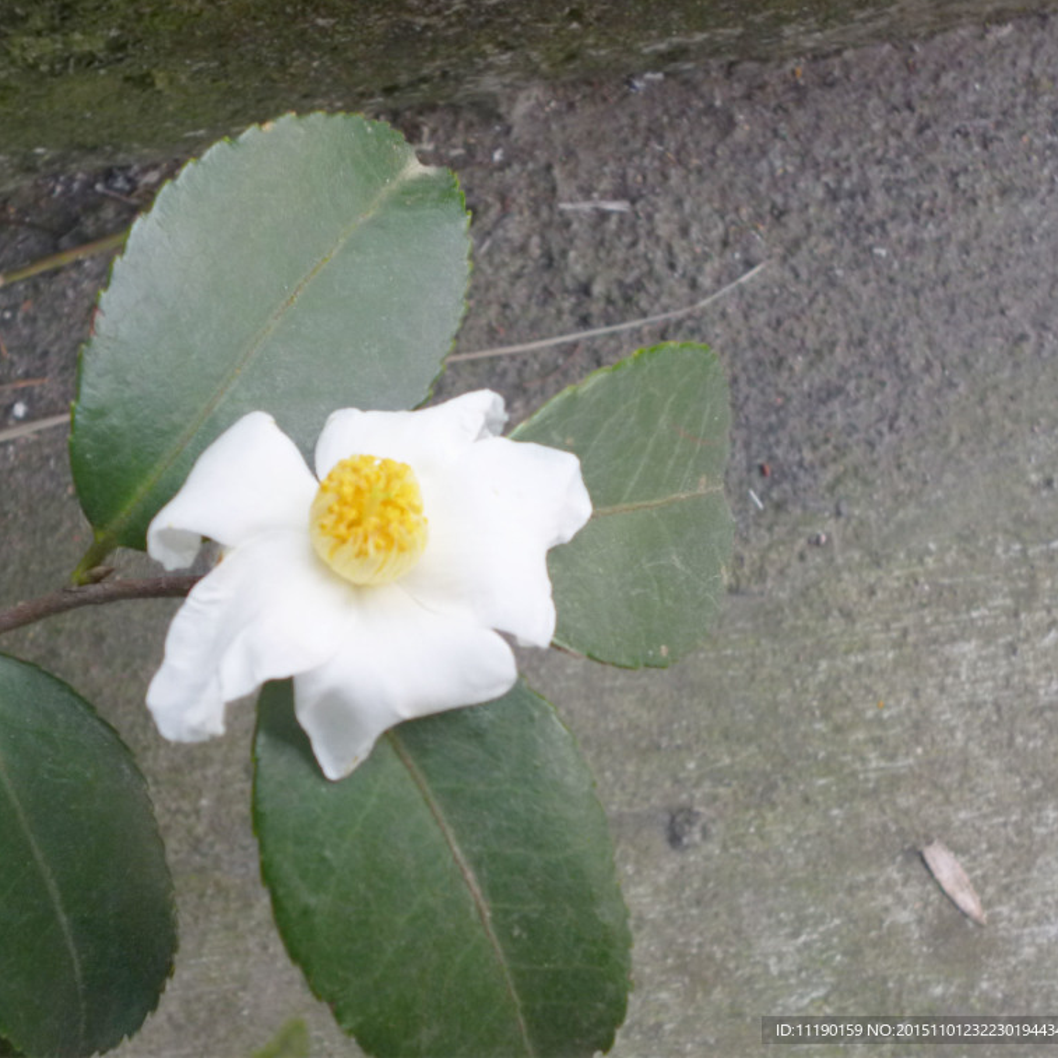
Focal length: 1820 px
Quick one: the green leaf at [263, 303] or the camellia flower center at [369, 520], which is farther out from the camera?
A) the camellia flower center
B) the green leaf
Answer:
B
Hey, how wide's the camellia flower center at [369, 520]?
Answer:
0.017 metres
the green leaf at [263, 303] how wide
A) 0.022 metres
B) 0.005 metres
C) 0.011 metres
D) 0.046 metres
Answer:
D
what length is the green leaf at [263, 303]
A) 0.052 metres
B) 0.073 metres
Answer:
B
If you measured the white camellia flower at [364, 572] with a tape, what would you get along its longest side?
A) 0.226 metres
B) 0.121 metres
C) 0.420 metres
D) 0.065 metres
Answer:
D
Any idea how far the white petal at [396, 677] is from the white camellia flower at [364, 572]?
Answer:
0.015 metres
